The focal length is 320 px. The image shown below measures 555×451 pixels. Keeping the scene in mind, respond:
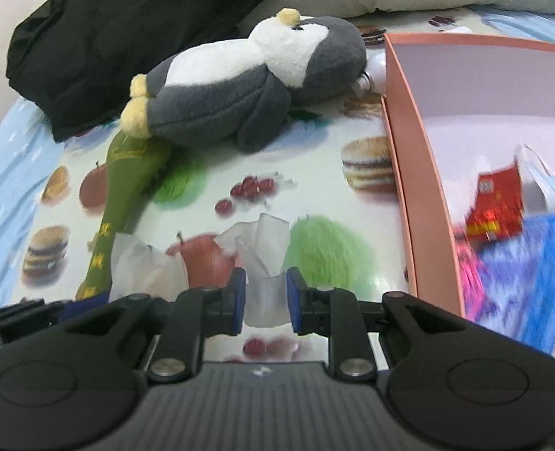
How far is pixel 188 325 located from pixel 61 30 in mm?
634

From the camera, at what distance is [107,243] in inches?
12.44

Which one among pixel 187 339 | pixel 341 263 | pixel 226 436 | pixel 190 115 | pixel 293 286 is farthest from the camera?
pixel 190 115

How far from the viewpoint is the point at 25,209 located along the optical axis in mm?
427

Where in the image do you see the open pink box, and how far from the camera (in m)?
(409,171), 0.254 m

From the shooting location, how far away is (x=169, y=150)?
0.384m

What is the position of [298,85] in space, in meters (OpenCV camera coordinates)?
(0.026, -0.163, 0.351)

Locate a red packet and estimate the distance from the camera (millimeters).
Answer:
[496, 207], 240 millimeters

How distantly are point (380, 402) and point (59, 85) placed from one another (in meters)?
0.635

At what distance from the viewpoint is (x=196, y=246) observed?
0.332 meters

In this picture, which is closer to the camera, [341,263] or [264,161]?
[341,263]

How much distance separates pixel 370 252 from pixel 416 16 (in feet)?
1.712

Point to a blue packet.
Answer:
(539, 276)

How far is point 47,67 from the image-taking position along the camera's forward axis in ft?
1.390

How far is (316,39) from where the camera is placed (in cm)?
33.0

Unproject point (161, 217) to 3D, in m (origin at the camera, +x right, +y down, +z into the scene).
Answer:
(-0.136, -0.009, 0.362)

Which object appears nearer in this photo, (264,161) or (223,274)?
(223,274)

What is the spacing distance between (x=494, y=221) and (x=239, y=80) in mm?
299

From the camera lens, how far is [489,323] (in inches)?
7.70

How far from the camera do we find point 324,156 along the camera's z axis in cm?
36.4
